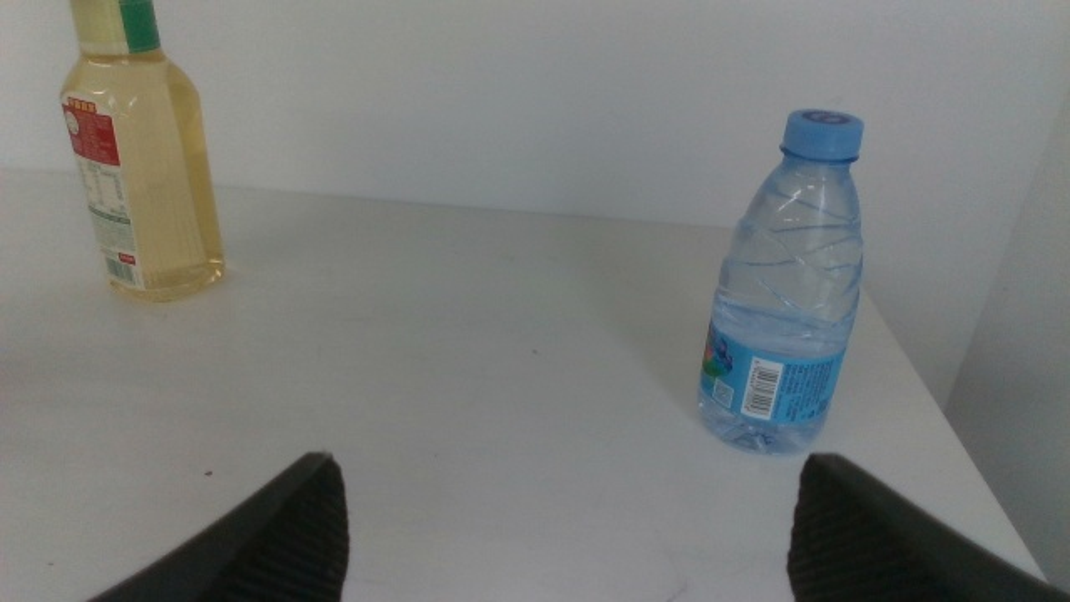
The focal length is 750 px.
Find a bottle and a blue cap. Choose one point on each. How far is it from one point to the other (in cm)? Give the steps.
Bottle: pixel (786, 298), depth: about 34.8 cm
Blue cap: pixel (823, 132), depth: about 31.6 cm
Offset in the image plane: about 6.9 cm
Depth offset = 34.8 - 31.6 = 3.2 cm
Total distance = sqrt(offset in the image plane^2 + depth offset^2) = sqrt(6.9^2 + 3.2^2) = 7.6 cm
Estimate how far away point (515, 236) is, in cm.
60.5
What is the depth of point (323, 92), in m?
0.62
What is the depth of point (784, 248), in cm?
34.2
